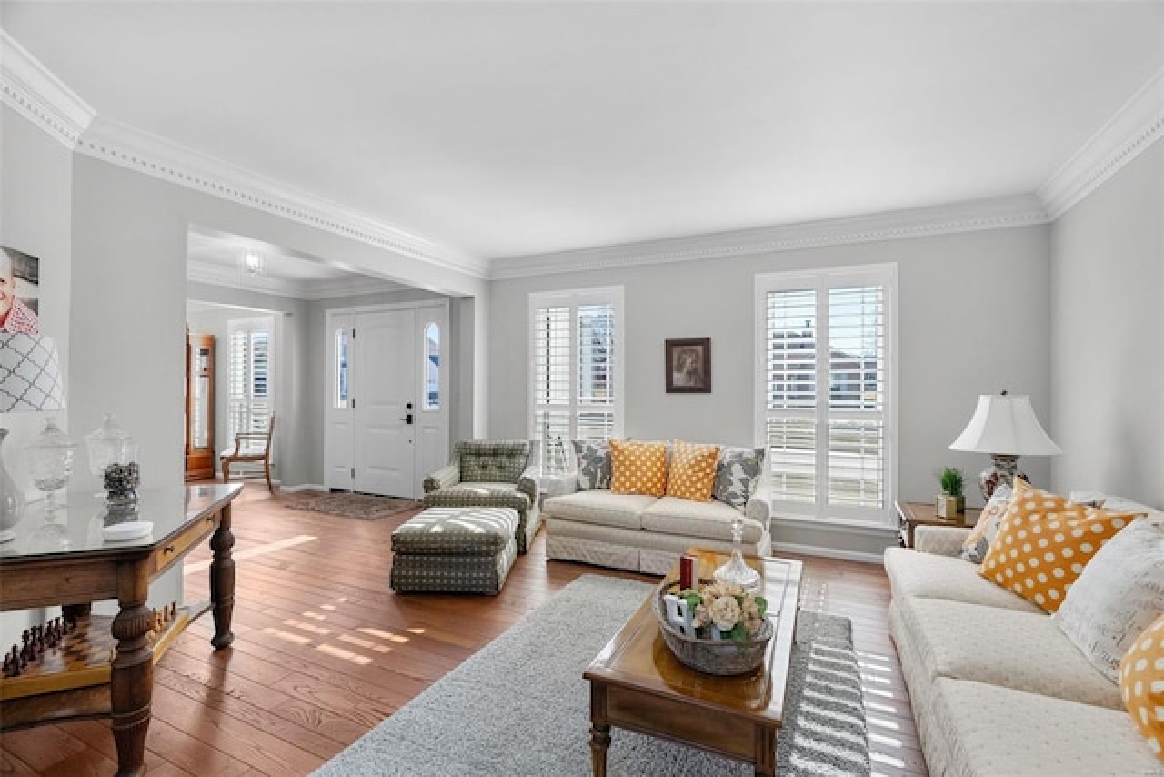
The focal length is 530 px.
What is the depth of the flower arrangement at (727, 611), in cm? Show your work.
Edges: (677, 596), (767, 605)
Physical span ≈ 28.6 cm
Span in pixels = √((767 − 677)² + (605 − 596)²) = 90 px
Depth = focal length × physical span ÷ span in pixels = 530 × 28.6 ÷ 90 = 168.4 cm
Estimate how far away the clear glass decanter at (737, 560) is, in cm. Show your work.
Edges: (737, 519), (738, 586)
Physical span ≈ 28.1 cm
Span in pixels = √((738 − 737)² + (586 − 519)²) = 67 px
Depth = focal length × physical span ÷ span in pixels = 530 × 28.1 ÷ 67 = 222.3 cm
